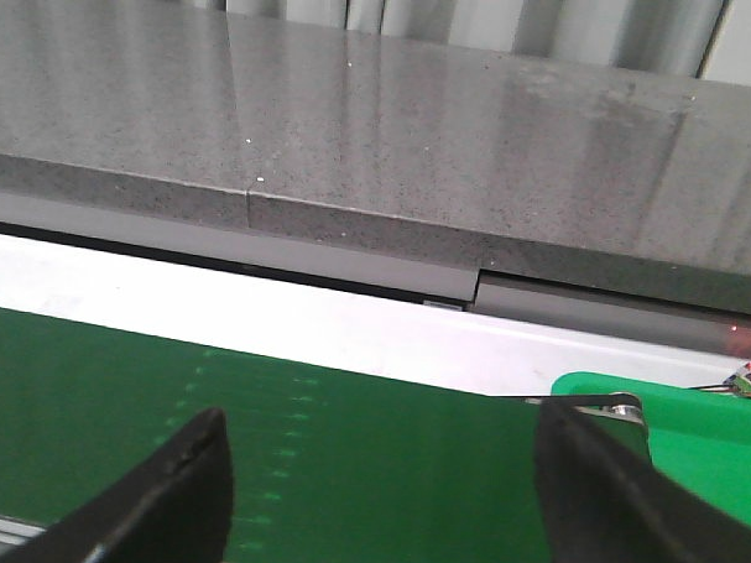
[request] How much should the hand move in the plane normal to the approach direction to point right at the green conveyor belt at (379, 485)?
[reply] left 0.1 in and down 6.2 in
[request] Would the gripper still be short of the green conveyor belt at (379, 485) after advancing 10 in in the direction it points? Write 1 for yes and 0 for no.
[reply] 0
